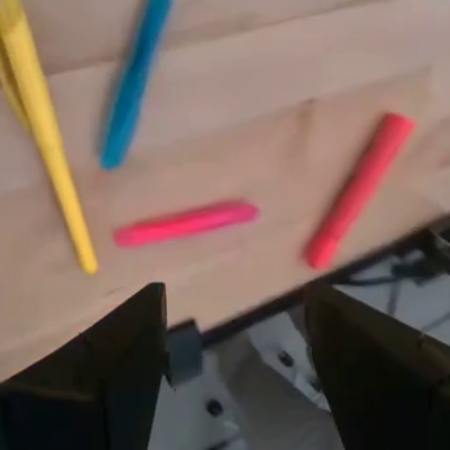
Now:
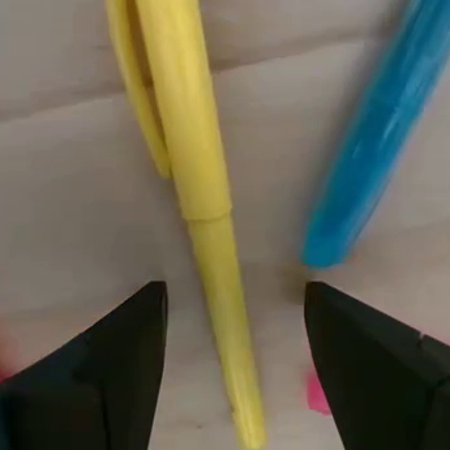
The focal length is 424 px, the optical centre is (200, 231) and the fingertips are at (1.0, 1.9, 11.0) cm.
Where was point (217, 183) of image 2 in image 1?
[53, 132]
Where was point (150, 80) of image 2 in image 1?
[14, 81]
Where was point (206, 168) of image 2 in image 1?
[47, 125]
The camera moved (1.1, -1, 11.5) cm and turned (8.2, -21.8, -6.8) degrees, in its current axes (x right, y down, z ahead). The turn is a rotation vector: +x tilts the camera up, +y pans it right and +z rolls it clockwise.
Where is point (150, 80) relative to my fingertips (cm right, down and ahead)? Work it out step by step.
In image 1: (14, 81)
Lens distortion: small
Without the rotation = (14, 81) rotated by (-8.2, 21.8, 6.8) degrees = (203, 146)
Disparity in y = 146 - 80 = 66 px
Pixels from centre = 146 - 231 = -85 px
Depth = (focal length * move down - pixels from centre * move ahead) / disparity = (424 * (-1) - (-85) * 11.5) / 66 = (-424 - (-977.5)) / 66 = 553.5 / 66 = 8.4 cm
Right of the camera = (x - centre x) * depth / focal length = (150 - 200) * 8.4 / 424 = -1.0 cm
Down from the camera = (y - centre y) * depth / focal length = (80 - 231) * 8.4 / 424 = -3.0 cm
From the fingertips = (right, down, depth) - fingertips = (-1.0, -3.0, 8.4) - (1.0, 1.9, 11.0) = (-2.0, -4.9, -2.6) cm
Would the fingertips close on that exact spot? no
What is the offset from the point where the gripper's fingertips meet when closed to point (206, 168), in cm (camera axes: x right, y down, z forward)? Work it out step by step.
In image 1: (47, 125)
Lens distortion: small
Without the rotation = (47, 125) rotated by (-8.2, 21.8, 6.8) degrees = (225, 185)
Disparity in x = 225 - 206 = 19 px
Pixels from centre = 225 - 200 = 25 px
Depth = (focal length * move right - pixels from centre * move ahead) / disparity = (424 * 1.1 - 25 * 11.5) / 19 = (466.4 - 287.5) / 19 = 178.9 / 19 = 9.4 cm
Right of the camera = (x - centre x) * depth / focal length = (206 - 200) * 9.4 / 424 = 0.1 cm
Down from the camera = (y - centre y) * depth / focal length = (168 - 231) * 9.4 / 424 = -1.4 cm
From the fingertips = (right, down, depth) - fingertips = (0.1, -1.4, 9.4) - (1.0, 1.9, 11.0) = (-0.9, -3.3, -1.6) cm
Would the fingertips close on that exact spot? no
